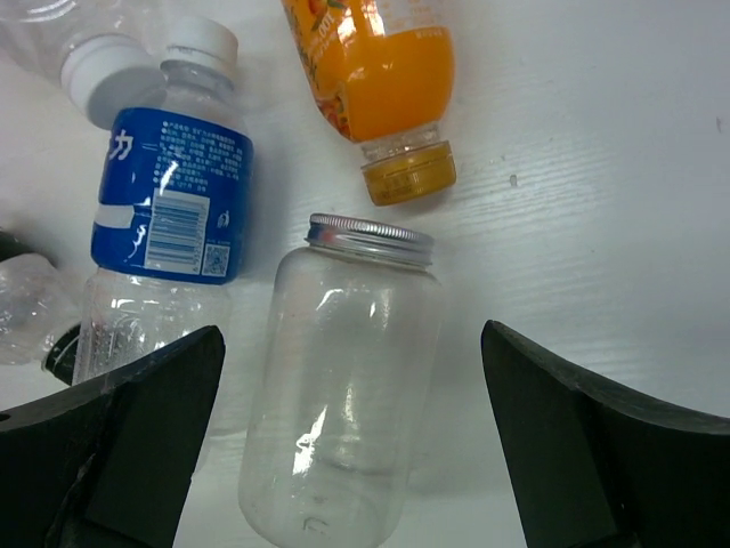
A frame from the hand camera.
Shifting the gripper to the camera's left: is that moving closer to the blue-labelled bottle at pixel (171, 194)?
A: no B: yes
B

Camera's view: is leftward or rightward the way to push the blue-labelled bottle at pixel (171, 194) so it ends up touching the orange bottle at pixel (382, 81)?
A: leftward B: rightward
B

